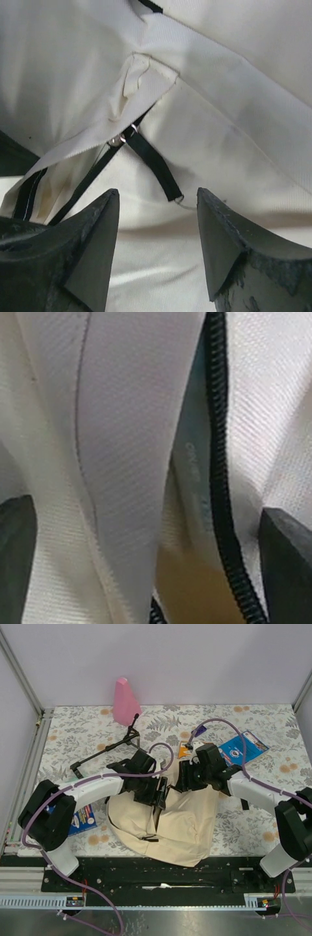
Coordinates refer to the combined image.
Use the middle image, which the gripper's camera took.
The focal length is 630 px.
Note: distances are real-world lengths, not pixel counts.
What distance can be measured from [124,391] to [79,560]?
0.226 feet

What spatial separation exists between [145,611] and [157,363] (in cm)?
6.1

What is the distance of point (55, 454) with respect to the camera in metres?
0.145

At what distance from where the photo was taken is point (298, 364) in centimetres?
14.3

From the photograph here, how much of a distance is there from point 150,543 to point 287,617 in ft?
0.104

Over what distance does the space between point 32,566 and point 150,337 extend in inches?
2.68

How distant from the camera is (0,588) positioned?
0.118 m

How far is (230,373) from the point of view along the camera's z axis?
0.130 m

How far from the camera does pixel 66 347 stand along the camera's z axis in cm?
10.8

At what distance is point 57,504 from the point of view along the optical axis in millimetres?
153

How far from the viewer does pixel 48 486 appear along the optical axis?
0.489 ft

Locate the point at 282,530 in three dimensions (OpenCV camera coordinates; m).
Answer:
(0.025, 0.012, 0.123)

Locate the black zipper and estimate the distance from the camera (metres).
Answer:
[215,421], 0.133 metres

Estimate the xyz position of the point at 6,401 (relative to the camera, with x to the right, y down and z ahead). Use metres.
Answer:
(-0.031, -0.014, 0.130)

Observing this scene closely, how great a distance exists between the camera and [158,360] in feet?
0.348
